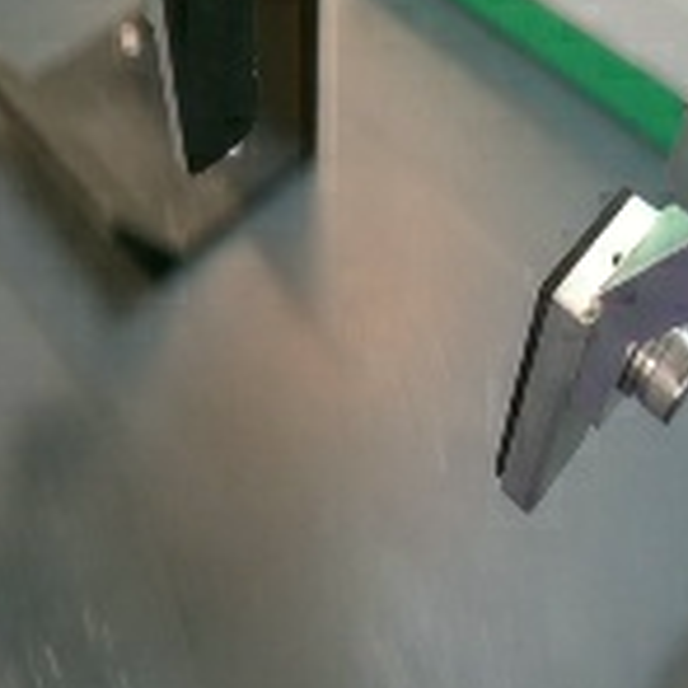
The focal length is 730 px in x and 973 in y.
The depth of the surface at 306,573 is 23.6 centimeters.
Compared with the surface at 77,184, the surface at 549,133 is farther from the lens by 8.3 centimeters.
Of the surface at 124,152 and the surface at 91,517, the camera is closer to the surface at 91,517.
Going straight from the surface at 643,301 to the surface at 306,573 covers 15.3 centimeters.
